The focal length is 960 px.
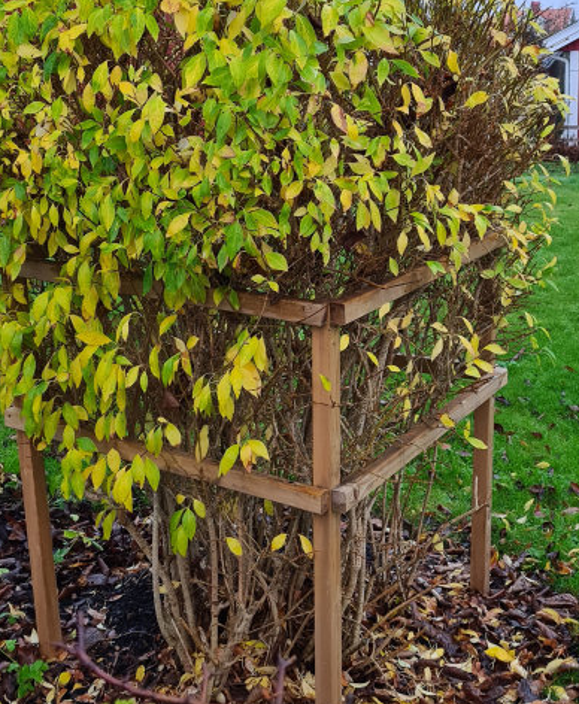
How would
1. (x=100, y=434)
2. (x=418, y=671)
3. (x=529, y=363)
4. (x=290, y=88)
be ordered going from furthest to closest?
(x=529, y=363) → (x=418, y=671) → (x=100, y=434) → (x=290, y=88)

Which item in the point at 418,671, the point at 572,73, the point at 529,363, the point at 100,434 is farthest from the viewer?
the point at 572,73

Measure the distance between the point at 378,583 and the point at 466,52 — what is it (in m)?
2.05

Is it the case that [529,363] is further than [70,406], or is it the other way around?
[529,363]

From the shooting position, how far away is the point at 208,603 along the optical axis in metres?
3.52

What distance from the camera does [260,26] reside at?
2396 millimetres

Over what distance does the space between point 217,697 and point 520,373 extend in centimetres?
418

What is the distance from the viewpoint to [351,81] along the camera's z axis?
2.41m

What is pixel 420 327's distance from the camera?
11.5 ft

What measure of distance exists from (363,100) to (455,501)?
9.77ft

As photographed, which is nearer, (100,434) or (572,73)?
(100,434)

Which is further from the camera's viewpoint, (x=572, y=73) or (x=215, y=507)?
(x=572, y=73)

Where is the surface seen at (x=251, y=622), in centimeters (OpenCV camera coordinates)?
(-14, 97, 343)

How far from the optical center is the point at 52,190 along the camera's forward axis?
9.00 ft

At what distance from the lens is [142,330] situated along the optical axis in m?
3.13

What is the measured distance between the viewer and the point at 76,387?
2990 mm

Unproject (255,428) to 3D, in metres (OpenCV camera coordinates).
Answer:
(-0.11, 0.24, 3.03)

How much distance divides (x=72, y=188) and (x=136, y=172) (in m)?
0.30

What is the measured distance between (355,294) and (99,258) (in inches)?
30.7

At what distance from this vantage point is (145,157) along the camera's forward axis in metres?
2.52

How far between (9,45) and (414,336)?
167 centimetres

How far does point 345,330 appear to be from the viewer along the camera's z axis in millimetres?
3085

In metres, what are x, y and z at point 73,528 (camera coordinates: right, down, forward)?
(-1.05, 0.86, 4.61)
